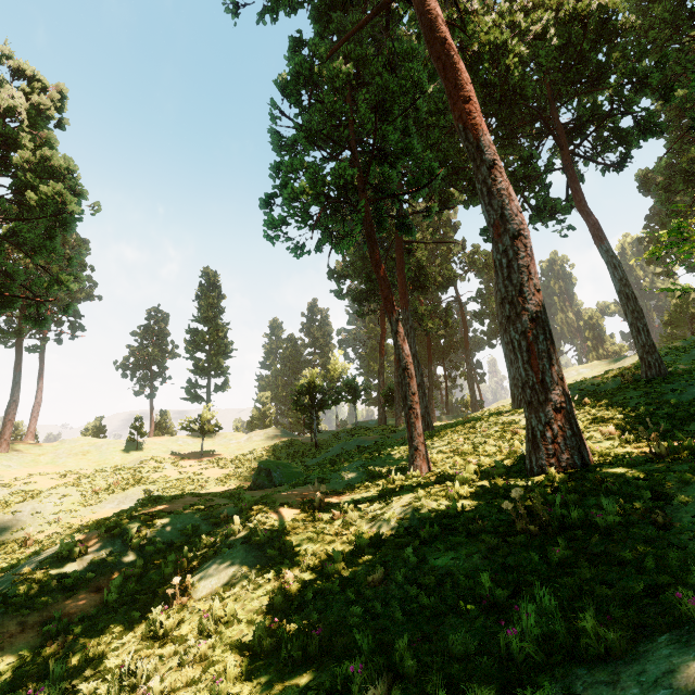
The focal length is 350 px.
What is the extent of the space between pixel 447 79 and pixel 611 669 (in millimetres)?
14709

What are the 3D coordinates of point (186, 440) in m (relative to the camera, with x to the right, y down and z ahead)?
(-20.29, 11.68, 43.72)

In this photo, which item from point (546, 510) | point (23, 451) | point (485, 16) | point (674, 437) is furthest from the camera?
point (23, 451)

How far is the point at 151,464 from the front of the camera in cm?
2848

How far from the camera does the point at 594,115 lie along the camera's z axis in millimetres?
21859

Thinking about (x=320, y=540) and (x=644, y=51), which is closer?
(x=320, y=540)

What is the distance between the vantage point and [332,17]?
54.7 feet

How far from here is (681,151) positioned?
39.2 meters

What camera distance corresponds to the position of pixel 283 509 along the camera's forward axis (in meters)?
11.1

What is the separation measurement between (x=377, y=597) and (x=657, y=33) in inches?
1578

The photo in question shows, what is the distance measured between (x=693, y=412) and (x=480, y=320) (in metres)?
41.8

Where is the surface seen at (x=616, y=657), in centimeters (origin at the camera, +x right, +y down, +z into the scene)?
(218, 251, 282)

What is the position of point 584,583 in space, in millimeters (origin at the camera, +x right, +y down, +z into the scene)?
(3102, 3088, 4543)

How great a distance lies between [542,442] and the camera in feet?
29.1

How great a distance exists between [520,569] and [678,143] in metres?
50.2

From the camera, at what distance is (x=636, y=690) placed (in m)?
2.35

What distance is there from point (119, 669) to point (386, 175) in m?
17.5

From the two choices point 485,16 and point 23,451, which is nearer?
point 485,16

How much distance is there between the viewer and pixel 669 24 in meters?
24.5

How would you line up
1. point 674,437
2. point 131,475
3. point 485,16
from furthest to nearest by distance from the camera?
point 131,475 > point 485,16 > point 674,437

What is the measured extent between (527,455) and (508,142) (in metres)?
23.5

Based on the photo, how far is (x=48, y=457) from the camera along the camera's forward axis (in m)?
33.6

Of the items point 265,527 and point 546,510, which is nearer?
point 546,510
